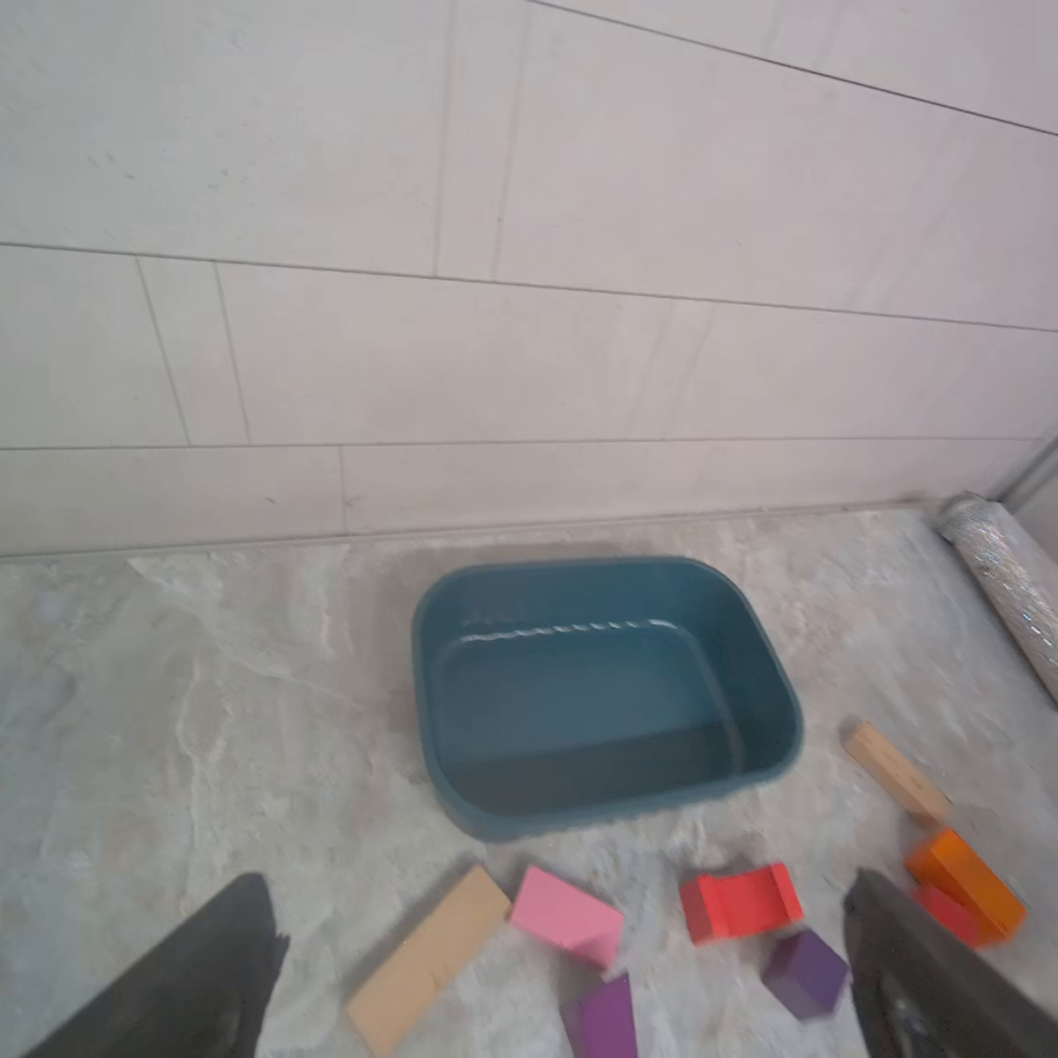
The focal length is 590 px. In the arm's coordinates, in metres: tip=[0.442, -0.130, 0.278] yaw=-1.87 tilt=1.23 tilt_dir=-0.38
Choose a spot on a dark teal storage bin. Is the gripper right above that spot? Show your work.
Dark teal storage bin: at (606, 699)
Spot straight below the gripper: (446, 1047)
Offset right in the picture ~ 0.087 m
Offset up in the picture ~ 0.183 m
Picture right, in the arm's axes = (cos(yaw), sin(yaw)) = (cos(-1.87), sin(-1.87)) = (-0.295, -0.956)
Picture up, in the arm's axes = (-sin(yaw), cos(yaw)) = (0.956, -0.295)
Move = offset right * picture right + offset up * picture up = 0.087 * (-0.295, -0.956) + 0.183 * (0.956, -0.295) = (0.149, -0.137) m
Goal = tip + move = (0.442, -0.130) + (0.149, -0.137) = (0.591, -0.267) m
Length of the move = sqrt(0.149**2 + (-0.137)**2) = 0.202 m
Lined up (within 0.02 m)? 0.202 >= 0.02, so no
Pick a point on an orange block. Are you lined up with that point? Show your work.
Orange block: at (947, 865)
Spot straight below the gripper: (446, 1047)
Offset right in the picture ~ 0.314 m
Offset up in the picture ~ 0.091 m
Picture right, in the arm's axes = (cos(yaw), sin(yaw)) = (cos(-1.87), sin(-1.87)) = (-0.295, -0.956)
Picture up, in the arm's axes = (-sin(yaw), cos(yaw)) = (0.956, -0.295)
Move = offset right * picture right + offset up * picture up = 0.314 * (-0.295, -0.956) + 0.091 * (0.956, -0.295) = (-0.006, -0.327) m
Goal = tip + move = (0.442, -0.130) + (-0.006, -0.327) = (0.436, -0.457) m
Length of the move = sqrt((-0.006)**2 + (-0.327)**2) = 0.327 m
Lined up (within 0.02 m)? 0.327 >= 0.02, so no
